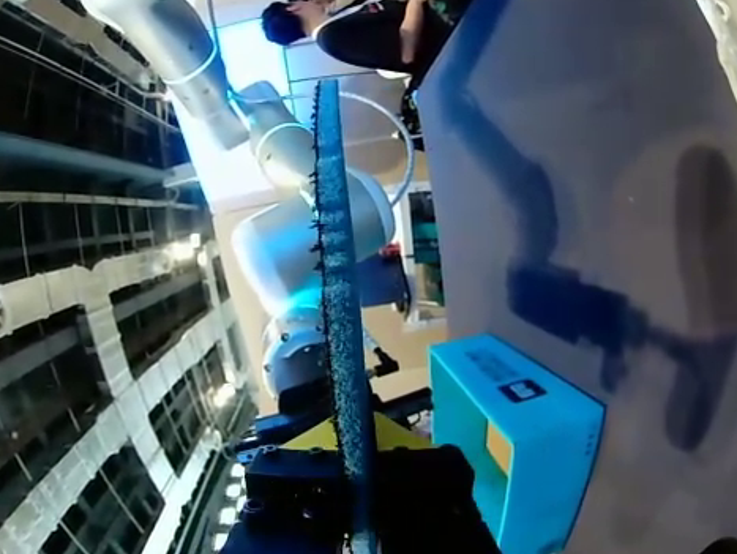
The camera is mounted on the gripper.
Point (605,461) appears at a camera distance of 29.7 cm.
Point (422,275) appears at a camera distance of 181.9 cm.
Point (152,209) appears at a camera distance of 486.6 cm.
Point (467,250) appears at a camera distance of 74.1 cm.
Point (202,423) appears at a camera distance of 518.1 cm.
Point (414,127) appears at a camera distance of 149.0 cm.
